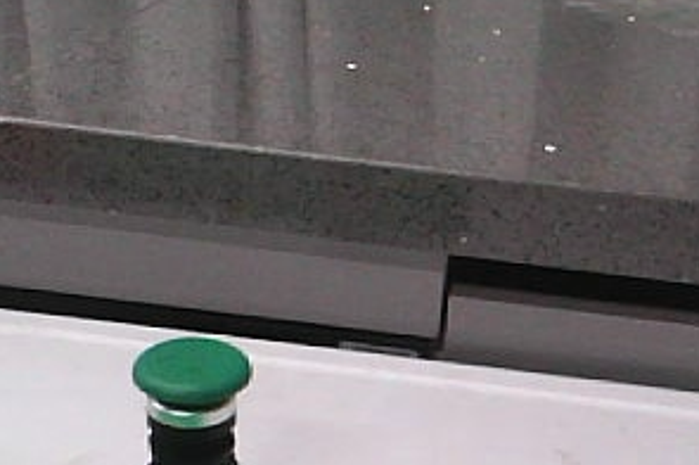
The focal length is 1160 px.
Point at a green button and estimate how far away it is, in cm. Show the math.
Pixel: (190, 373)
Endpoints: (133, 373), (249, 373)
Apparent size = 249 - 133 = 116 px
Actual size: about 3.7 cm
Depth = focal length * actual size / apparent size = 1160 * 3.7 / 116 = 37.0 cm
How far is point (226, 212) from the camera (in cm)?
52.7
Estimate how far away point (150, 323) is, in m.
0.575
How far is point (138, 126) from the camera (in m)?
0.527
